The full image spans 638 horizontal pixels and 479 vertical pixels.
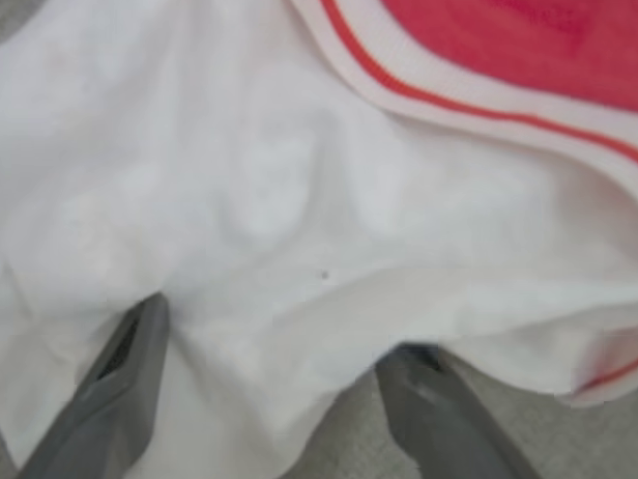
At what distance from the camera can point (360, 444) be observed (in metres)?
0.109

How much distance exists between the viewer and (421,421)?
0.080 metres

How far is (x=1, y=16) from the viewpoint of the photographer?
104mm

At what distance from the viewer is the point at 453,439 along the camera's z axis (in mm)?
75

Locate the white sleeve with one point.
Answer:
[231, 182]
